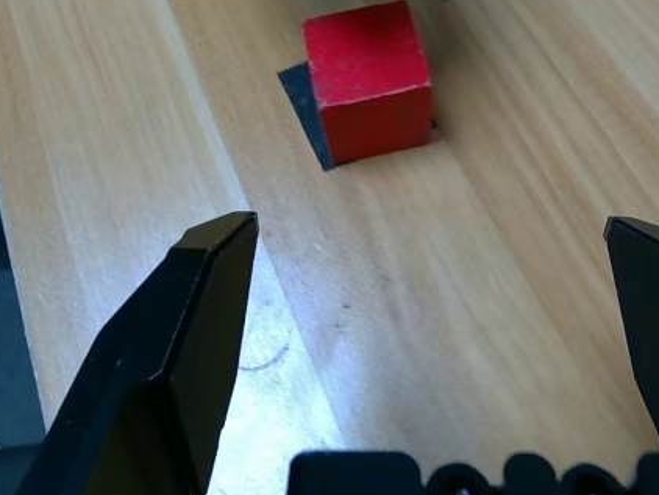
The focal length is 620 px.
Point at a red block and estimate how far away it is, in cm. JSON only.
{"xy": [369, 69], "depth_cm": 21.5}
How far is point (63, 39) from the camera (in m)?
0.277
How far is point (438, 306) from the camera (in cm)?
21.7
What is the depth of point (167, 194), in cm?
24.1
